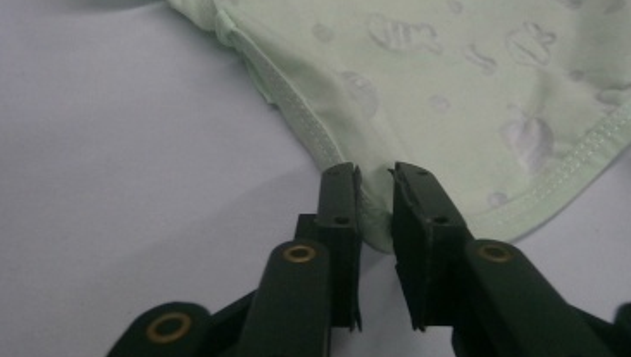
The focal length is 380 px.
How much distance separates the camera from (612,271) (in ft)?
0.374

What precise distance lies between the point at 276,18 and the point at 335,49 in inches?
0.86

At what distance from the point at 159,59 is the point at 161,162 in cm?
4.1

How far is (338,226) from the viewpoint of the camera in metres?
0.070

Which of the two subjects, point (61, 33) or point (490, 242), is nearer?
point (490, 242)

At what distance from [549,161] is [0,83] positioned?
17.3 cm

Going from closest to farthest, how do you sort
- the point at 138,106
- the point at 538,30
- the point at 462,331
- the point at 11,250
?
1. the point at 462,331
2. the point at 11,250
3. the point at 138,106
4. the point at 538,30

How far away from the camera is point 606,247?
117 millimetres

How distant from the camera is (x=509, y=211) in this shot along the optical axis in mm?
103

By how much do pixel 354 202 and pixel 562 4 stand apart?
0.543ft

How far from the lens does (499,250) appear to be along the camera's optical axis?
2.54 inches

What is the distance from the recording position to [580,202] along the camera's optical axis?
0.121 m

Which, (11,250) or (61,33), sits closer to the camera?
(11,250)

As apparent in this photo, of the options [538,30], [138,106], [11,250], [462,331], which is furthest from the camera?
[538,30]

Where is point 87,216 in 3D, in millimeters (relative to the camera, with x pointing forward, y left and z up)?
(103, 61, -10)

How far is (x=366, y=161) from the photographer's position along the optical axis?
101 mm

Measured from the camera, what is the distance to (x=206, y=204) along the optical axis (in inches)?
4.27

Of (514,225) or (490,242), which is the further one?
(514,225)

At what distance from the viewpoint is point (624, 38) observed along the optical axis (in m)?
0.144

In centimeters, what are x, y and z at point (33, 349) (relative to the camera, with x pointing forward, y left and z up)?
(8.8, 6.3, -3.9)

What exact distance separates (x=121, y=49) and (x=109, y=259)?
0.074 metres

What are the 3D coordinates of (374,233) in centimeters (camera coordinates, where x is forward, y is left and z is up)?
(9.5, -1.5, -1.4)

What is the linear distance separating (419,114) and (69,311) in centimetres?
10.9
